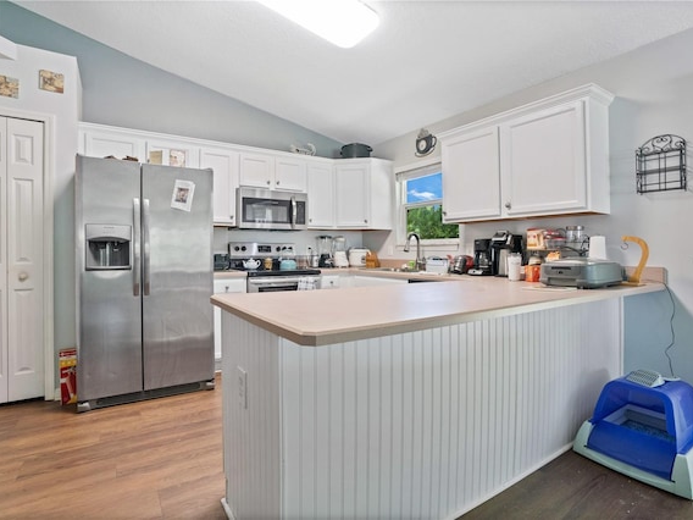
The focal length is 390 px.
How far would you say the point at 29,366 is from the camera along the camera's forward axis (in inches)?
112

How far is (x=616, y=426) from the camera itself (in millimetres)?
2069

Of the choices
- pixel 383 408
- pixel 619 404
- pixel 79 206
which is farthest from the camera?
pixel 79 206

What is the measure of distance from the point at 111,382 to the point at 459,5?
3458mm

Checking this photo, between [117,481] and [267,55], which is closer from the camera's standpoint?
[117,481]

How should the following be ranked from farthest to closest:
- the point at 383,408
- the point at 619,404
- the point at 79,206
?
the point at 79,206
the point at 619,404
the point at 383,408

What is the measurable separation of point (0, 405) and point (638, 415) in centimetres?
421

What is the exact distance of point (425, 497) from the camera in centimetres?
147

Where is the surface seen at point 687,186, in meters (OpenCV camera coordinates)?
(1.99, -0.43, 2.25)

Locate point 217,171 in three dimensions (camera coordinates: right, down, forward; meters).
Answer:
(-1.29, -0.88, 3.86)

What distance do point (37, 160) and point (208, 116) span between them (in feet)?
5.66

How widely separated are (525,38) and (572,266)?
1605 mm

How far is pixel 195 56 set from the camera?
359 centimetres

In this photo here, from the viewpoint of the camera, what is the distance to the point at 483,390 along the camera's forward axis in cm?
171

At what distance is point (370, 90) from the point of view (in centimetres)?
361

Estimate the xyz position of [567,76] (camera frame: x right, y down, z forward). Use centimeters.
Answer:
(164, -136, 285)

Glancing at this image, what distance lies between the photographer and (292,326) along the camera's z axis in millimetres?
972

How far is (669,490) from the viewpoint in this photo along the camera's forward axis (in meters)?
1.74

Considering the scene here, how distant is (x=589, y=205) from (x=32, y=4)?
4555mm

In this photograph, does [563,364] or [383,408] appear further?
[563,364]

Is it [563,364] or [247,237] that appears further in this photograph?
[247,237]

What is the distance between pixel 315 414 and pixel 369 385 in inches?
8.6

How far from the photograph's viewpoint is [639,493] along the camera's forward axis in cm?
175
